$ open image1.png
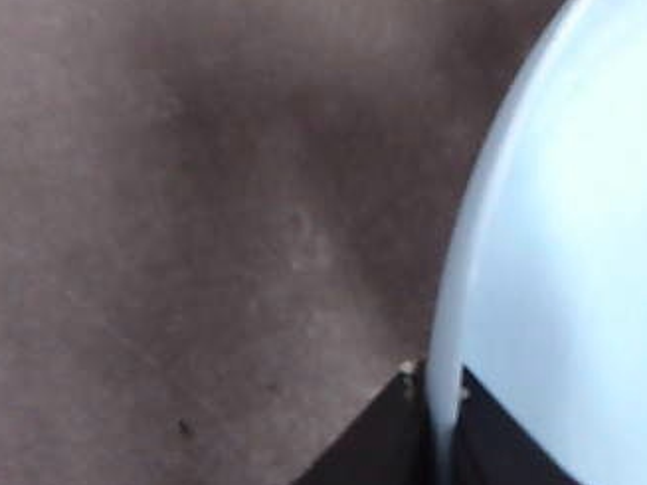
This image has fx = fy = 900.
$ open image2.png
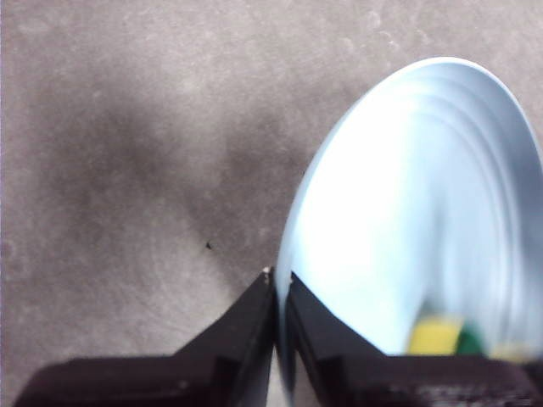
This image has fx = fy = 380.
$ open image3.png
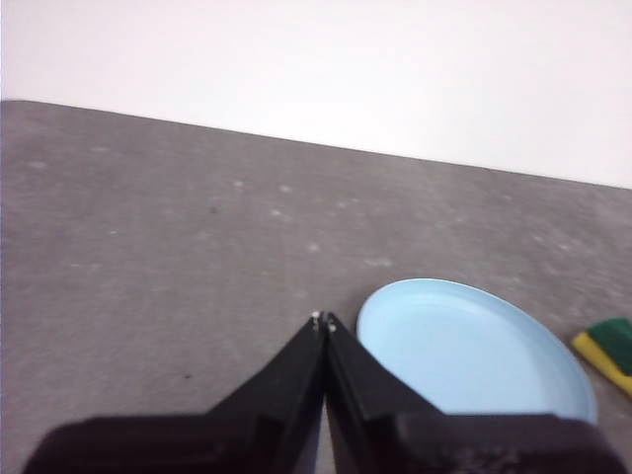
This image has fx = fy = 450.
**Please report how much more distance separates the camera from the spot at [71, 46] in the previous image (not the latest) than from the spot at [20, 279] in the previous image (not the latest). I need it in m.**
The spot at [71, 46] in the previous image (not the latest) is farther from the camera than the spot at [20, 279] in the previous image (not the latest) by 0.035 metres.

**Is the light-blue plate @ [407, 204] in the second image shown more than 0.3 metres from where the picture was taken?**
nope

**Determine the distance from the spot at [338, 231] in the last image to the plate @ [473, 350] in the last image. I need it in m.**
The vector from the spot at [338, 231] in the last image to the plate @ [473, 350] in the last image has a length of 0.213 metres.

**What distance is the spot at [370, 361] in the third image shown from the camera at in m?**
From where the picture was taken, the spot at [370, 361] in the third image shown is about 0.099 metres away.

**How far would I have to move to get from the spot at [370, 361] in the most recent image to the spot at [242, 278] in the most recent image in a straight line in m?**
The real-world distance between the spot at [370, 361] in the most recent image and the spot at [242, 278] in the most recent image is approximately 0.348 metres.

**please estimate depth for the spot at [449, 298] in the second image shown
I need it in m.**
The spot at [449, 298] in the second image shown sits 0.191 metres from the camera.

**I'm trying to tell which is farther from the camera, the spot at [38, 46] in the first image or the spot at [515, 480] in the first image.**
When the spot at [38, 46] in the first image and the spot at [515, 480] in the first image are compared by camera distance, the farther is the spot at [38, 46] in the first image.

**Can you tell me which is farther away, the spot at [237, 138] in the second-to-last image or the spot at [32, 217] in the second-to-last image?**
Given the spot at [237, 138] in the second-to-last image and the spot at [32, 217] in the second-to-last image, the farther one from the lens is the spot at [237, 138] in the second-to-last image.

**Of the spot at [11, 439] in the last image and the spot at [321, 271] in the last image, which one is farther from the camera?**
Between the spot at [321, 271] in the last image and the spot at [11, 439] in the last image, the one lying at greater depth is the spot at [321, 271] in the last image.

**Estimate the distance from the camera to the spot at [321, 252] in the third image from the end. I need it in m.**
Measured from the camera, the spot at [321, 252] in the third image from the end is 0.300 metres away.

